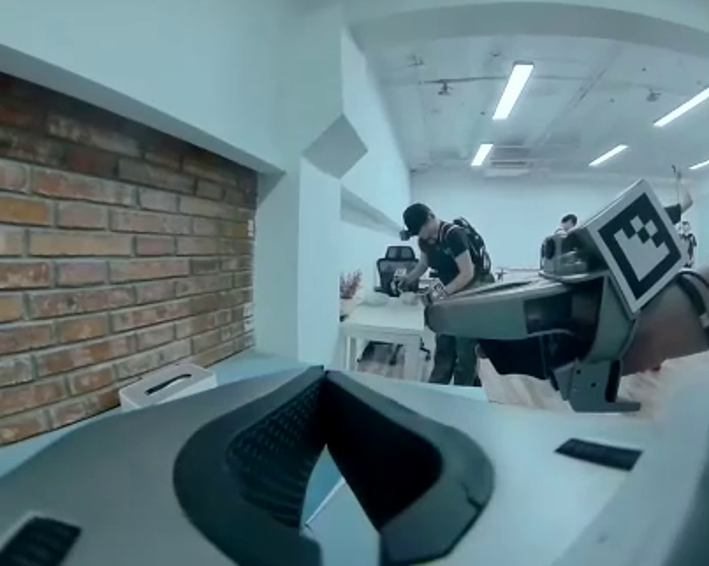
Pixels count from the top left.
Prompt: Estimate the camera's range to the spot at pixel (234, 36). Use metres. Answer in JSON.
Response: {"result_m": 0.500}

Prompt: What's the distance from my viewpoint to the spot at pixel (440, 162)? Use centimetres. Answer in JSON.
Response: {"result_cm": 474.7}

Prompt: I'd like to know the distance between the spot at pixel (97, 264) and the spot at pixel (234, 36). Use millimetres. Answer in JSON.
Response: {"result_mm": 706}

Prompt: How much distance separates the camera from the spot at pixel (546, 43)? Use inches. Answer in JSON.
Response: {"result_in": 69.4}

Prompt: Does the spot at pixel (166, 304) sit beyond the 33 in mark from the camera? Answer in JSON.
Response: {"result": false}

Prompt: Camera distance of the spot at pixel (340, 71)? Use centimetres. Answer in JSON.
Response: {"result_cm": 77.1}

